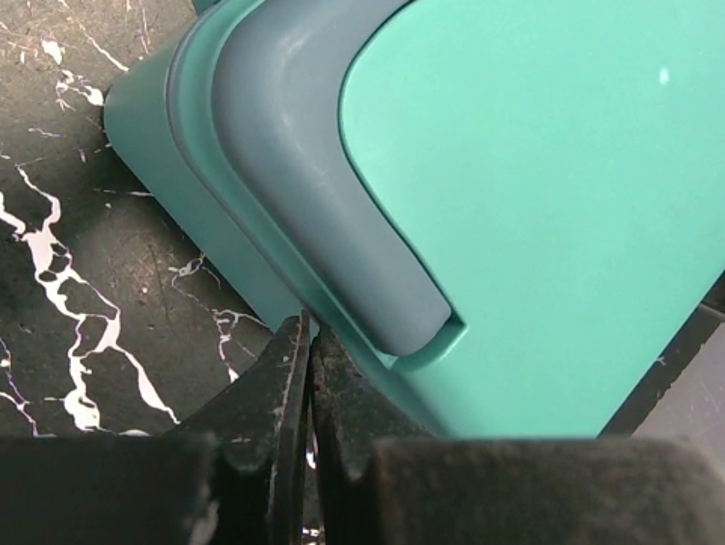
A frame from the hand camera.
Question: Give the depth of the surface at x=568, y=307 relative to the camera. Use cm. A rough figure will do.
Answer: 15 cm

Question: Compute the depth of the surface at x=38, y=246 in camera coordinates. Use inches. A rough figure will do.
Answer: 9 in

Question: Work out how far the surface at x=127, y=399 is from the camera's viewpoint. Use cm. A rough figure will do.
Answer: 25 cm

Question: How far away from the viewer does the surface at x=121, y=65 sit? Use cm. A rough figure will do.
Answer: 23 cm

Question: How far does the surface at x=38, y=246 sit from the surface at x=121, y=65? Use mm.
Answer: 79 mm

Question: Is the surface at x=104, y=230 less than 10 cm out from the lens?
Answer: no

